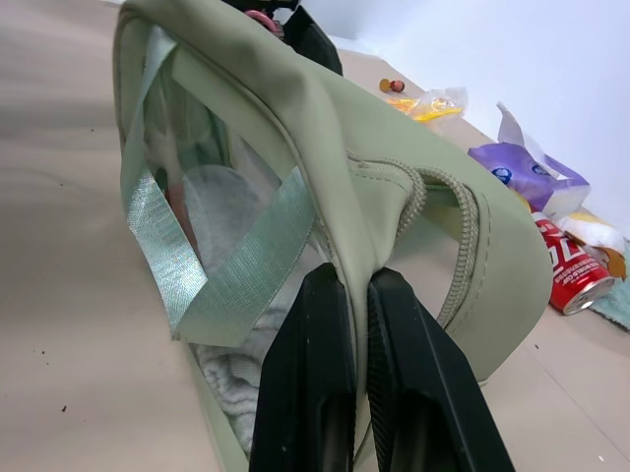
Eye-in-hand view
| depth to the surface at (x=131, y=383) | 206 mm |
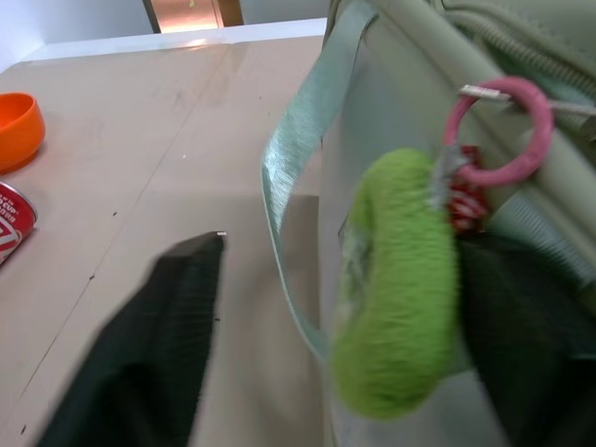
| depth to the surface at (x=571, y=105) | 70 mm |
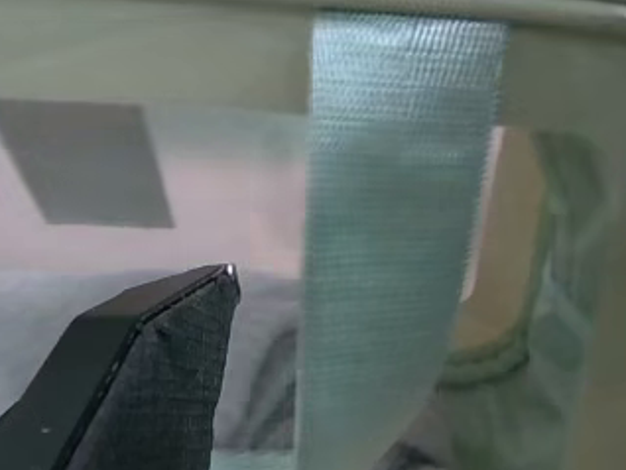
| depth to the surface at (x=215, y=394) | 97 mm |
